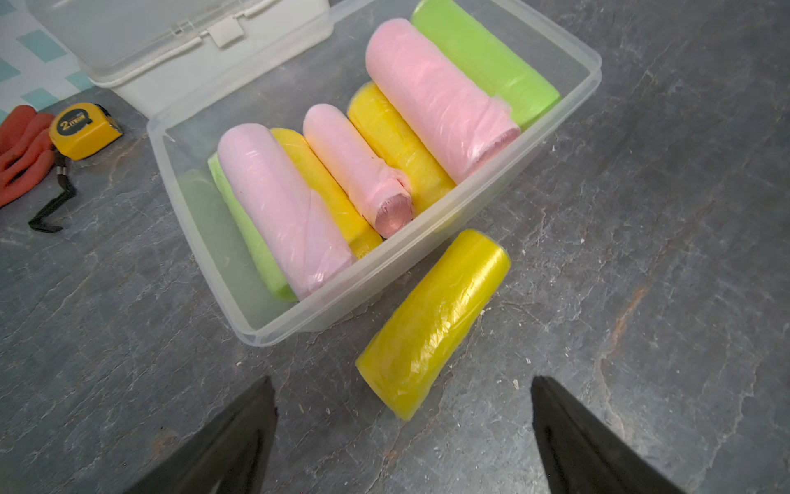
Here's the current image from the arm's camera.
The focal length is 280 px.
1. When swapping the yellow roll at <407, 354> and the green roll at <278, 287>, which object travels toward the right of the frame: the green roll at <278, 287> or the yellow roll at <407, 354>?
the green roll
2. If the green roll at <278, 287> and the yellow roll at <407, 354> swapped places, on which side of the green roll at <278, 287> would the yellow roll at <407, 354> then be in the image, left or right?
left
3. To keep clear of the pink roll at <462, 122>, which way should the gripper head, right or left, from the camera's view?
left
